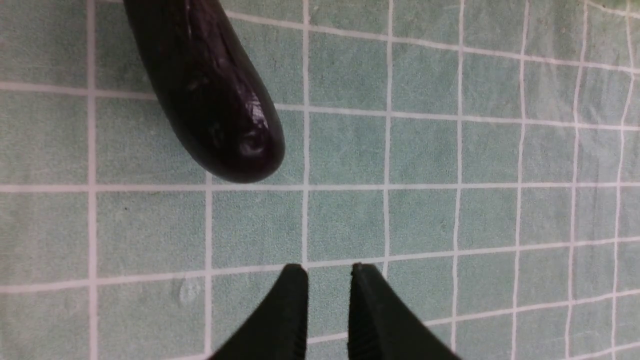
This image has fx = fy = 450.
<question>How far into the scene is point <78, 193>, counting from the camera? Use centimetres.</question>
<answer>~18 centimetres</answer>
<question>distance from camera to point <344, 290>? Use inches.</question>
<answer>~9 inches</answer>
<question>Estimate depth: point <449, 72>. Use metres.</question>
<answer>~0.25 metres</answer>
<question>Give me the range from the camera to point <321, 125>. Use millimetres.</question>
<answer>~225 millimetres</answer>
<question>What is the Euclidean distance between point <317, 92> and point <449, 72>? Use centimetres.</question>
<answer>~8 centimetres</answer>
